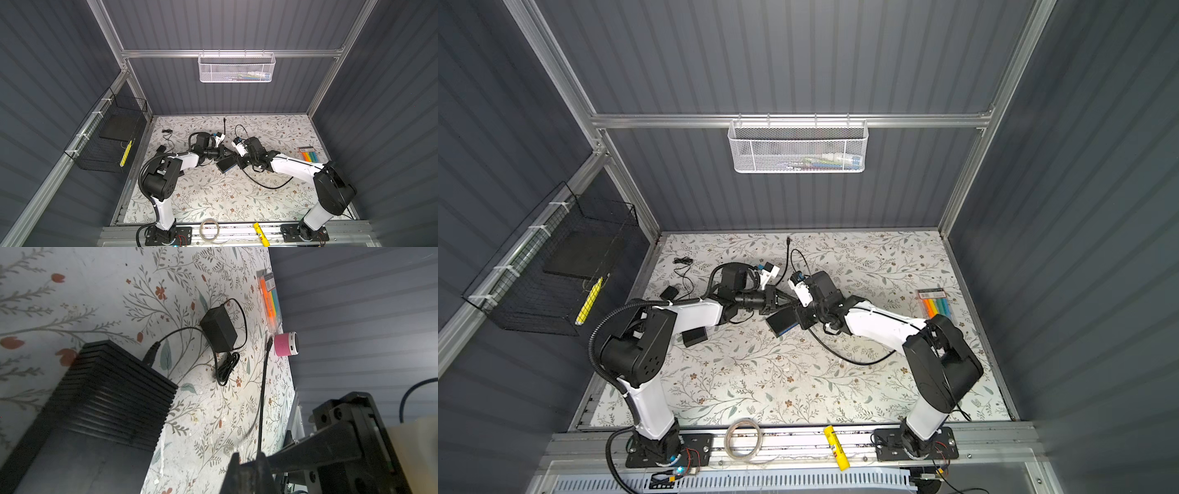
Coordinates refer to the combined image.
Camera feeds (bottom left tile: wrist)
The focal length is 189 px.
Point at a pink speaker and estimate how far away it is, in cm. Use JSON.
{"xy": [287, 344], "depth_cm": 51.8}
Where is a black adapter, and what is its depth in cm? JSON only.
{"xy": [219, 329], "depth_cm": 24.1}
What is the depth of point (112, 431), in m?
0.114
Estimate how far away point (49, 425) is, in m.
0.094
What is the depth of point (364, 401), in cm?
13.6
